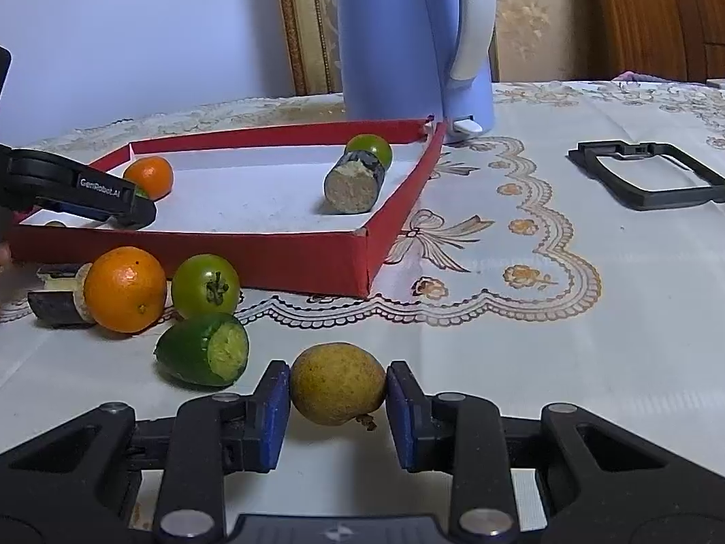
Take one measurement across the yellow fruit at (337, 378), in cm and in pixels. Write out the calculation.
Physical size ~ 2.3 cm
Endpoints: (334, 426), (341, 342)
Size in pixels = sqrt((341 - 334)**2 + (426 - 342)**2) = 84 px
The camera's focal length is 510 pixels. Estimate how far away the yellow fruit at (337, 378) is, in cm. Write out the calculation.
Depth = focal length * physical size / size in pixels = 510 * 2.3 / 84 = 14.0 cm
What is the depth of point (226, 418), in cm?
9.5
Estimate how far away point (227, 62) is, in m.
1.05
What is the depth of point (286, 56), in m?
1.04
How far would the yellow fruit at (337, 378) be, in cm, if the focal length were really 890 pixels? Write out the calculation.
Depth = focal length * physical size / size in pixels = 890 * 2.3 / 84 = 24.4 cm
